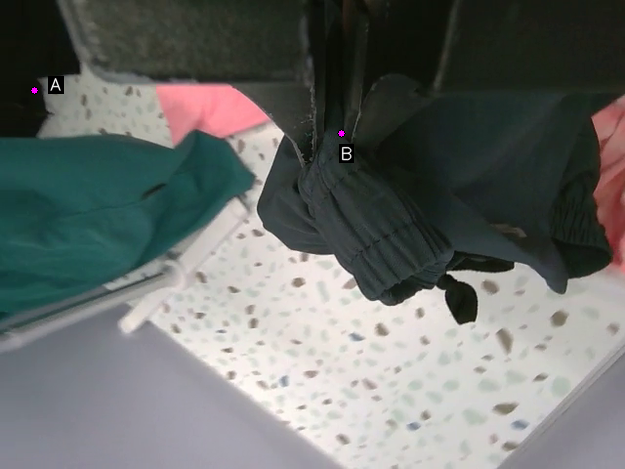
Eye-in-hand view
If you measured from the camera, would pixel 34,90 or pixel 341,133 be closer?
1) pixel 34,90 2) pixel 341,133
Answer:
2
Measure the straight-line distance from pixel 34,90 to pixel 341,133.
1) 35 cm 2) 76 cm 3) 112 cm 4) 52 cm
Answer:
2
